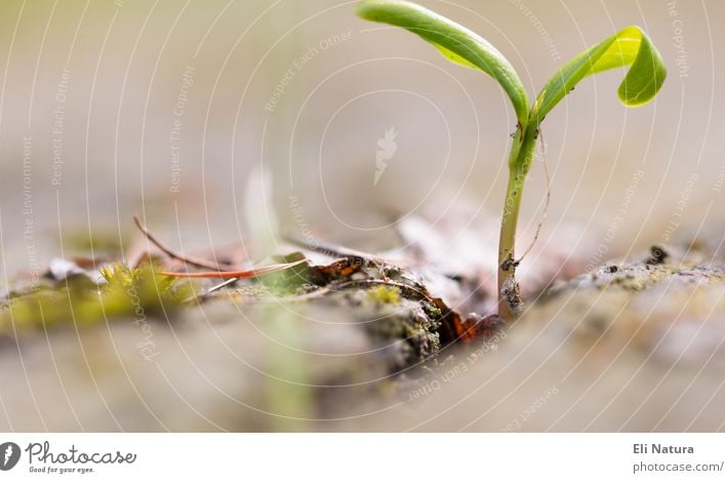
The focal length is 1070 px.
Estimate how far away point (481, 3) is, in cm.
16.5
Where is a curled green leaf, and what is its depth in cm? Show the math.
Position in the image: (607, 61)
Edge pixels: (538, 94), (659, 54)
Size in the image = √((659 − 538)² + (94 − 54)²) = 127 px
True size ≈ 1.5 cm
Depth = focal length × true size ÷ size in the image = 1070 × 1.5 ÷ 127 = 12.6 cm
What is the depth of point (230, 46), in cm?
16.7
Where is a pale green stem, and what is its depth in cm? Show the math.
Position in the image: (513, 214)
Edge pixels: (502, 317), (523, 130)
Size in the image = √((523 − 502)² + (317 − 130)²) = 188 px
True size ≈ 2.3 cm
Depth = focal length × true size ÷ size in the image = 1070 × 2.3 ÷ 188 = 13.1 cm
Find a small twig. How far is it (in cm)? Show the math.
Position in the image: (236, 272)
Edge pixels: (162, 275), (307, 259)
Size in the image = √((307 − 162)² + (275 − 259)²) = 146 px
True size ≈ 1.9 cm
Depth = focal length × true size ÷ size in the image = 1070 × 1.9 ÷ 146 = 13.9 cm
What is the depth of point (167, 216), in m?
0.156
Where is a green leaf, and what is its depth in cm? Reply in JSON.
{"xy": [448, 43], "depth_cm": 13.1}
